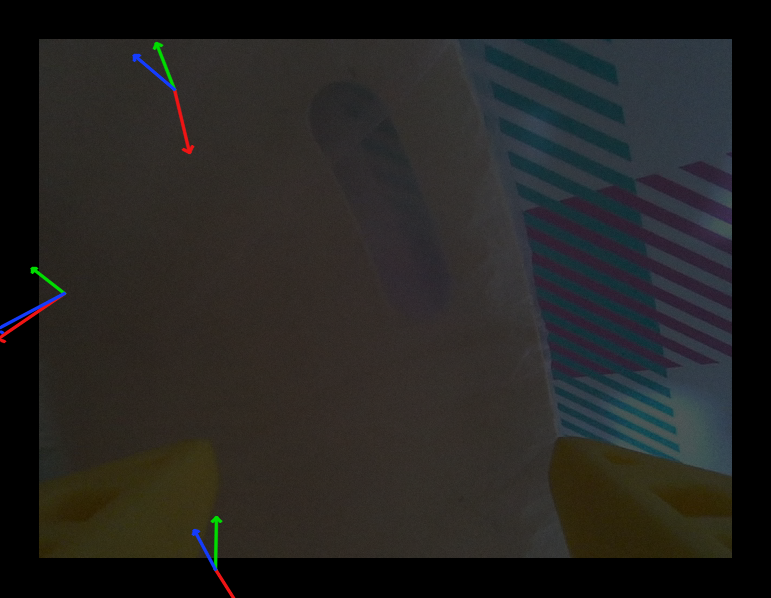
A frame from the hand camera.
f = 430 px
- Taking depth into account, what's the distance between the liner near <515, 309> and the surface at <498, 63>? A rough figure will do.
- 96 mm
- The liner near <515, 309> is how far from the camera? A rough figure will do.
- 184 mm
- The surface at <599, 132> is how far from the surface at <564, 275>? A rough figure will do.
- 55 mm
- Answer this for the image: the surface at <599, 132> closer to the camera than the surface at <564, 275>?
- yes
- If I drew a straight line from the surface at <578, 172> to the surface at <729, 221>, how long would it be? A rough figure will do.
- 52 mm
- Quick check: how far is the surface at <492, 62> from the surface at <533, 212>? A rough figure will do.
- 54 mm
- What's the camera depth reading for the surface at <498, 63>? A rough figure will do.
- 136 mm
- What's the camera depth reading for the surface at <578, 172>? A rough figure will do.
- 148 mm
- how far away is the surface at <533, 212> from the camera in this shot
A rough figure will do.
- 160 mm
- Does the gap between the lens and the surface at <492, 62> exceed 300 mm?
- no
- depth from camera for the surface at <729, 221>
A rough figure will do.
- 143 mm
